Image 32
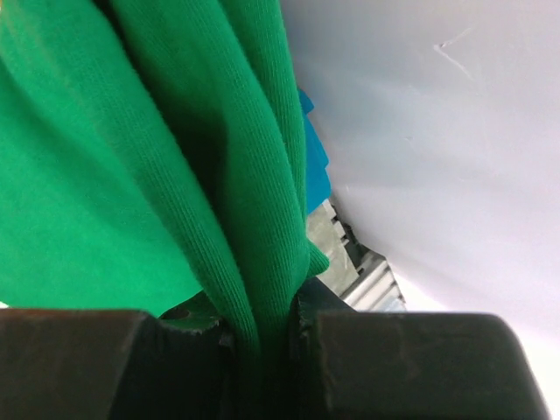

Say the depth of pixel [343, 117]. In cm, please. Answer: 28.3cm
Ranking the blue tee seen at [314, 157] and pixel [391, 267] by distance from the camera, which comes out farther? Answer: Pixel [391, 267]
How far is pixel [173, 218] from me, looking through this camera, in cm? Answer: 7.4cm
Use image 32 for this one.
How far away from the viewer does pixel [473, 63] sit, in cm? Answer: 17.1cm
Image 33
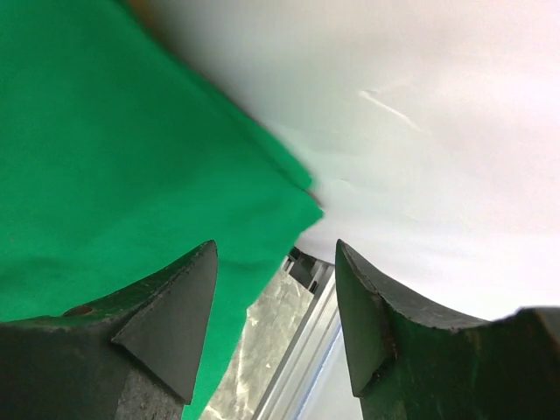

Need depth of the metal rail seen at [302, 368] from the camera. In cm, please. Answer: 37.0cm
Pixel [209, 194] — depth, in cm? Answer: 18.5cm
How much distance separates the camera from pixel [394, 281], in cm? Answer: 10.0cm
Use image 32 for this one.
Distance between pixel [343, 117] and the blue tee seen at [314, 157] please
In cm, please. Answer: 4.0cm
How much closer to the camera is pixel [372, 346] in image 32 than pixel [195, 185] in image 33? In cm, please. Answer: 14.7cm
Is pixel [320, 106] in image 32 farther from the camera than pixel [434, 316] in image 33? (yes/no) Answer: Yes
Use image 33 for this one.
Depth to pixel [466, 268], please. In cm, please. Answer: 22.1cm
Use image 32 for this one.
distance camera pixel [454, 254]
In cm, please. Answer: 29.7cm
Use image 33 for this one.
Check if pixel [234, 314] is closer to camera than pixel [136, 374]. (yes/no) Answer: No
